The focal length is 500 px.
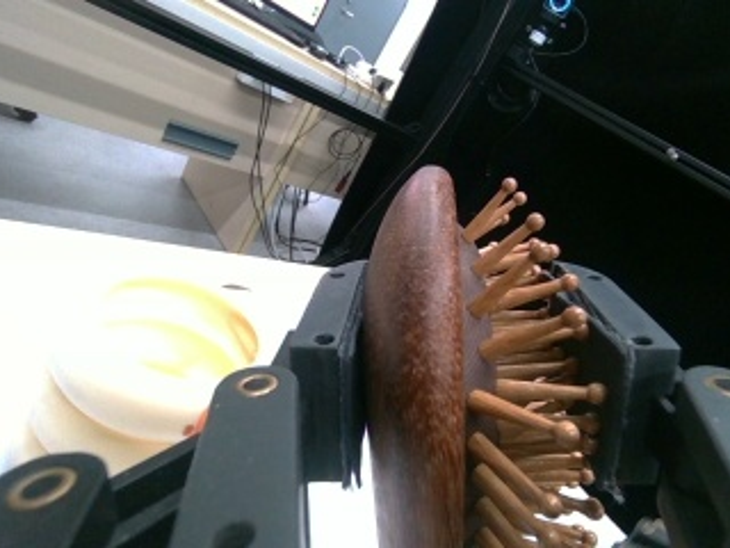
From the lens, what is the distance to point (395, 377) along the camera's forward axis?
3.00 inches

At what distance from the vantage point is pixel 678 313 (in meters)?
1.076

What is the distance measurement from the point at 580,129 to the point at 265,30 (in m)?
0.922

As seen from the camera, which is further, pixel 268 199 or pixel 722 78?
pixel 268 199

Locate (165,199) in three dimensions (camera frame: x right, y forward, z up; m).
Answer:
(-0.724, 1.885, 0.271)

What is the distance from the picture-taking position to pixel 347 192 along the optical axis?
154.3 centimetres

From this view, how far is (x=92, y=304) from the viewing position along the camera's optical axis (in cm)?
23.2

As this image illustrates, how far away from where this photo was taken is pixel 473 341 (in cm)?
9.2

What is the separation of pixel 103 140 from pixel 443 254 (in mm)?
2246

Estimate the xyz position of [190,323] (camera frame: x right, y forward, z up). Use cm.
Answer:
(-9.3, 27.7, -2.6)

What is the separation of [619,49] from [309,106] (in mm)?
900

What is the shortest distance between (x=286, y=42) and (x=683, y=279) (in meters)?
1.271

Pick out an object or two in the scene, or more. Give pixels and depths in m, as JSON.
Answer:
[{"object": "brush", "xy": [411, 366], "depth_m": 0.075}]

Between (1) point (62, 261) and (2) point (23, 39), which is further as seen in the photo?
(2) point (23, 39)

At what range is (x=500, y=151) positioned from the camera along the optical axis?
1480mm

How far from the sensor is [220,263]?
21.17 inches

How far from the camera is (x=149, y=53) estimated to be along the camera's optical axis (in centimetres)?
127.8

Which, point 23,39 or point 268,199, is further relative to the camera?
point 268,199
